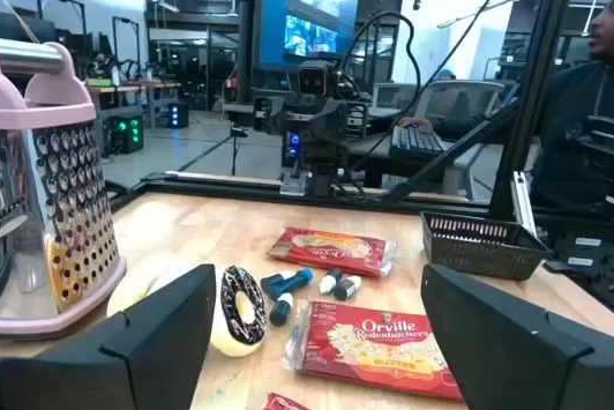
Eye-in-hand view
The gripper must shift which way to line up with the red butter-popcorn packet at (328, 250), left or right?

Right.

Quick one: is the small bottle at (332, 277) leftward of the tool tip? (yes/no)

No.

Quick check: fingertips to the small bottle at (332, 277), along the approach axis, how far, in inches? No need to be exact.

Approx. 12 inches.

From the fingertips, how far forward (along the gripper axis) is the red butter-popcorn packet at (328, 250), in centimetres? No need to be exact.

Approx. 39 centimetres.

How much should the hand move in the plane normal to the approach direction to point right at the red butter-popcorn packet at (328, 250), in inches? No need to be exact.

2 inches to the right, then 7 inches down.

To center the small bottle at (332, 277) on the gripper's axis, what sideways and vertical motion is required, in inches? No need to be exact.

2 inches to the right, then 7 inches down.

